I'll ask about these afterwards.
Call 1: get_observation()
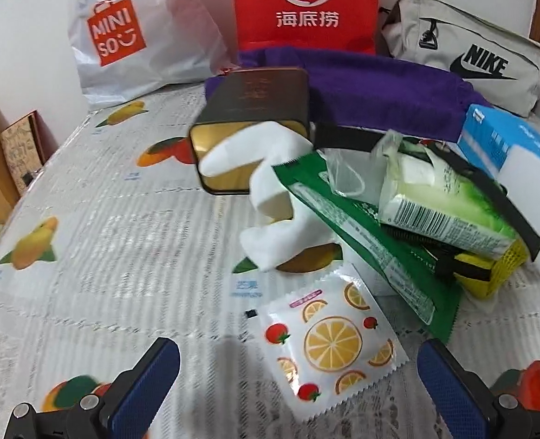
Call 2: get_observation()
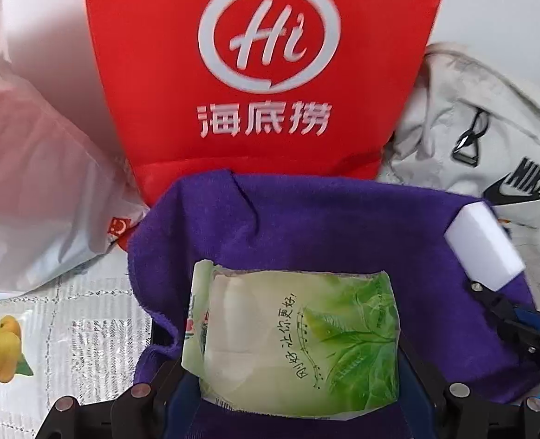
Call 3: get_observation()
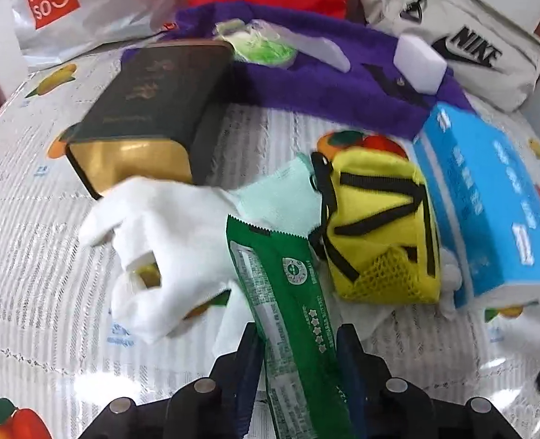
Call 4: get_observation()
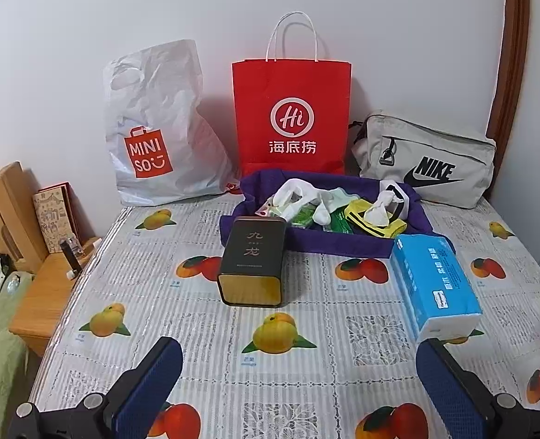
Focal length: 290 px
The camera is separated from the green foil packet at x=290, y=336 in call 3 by 11.3 cm.
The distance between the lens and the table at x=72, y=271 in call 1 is 17.6 cm.
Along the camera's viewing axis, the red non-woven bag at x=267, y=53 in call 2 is 15.8 cm out.
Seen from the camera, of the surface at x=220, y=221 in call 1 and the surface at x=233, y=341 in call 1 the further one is the surface at x=220, y=221 in call 1.
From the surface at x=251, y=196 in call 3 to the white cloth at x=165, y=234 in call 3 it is 6.7 cm.
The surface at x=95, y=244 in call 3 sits 15.8 cm from the camera.
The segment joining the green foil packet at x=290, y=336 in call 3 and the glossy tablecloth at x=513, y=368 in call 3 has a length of 18.3 cm.
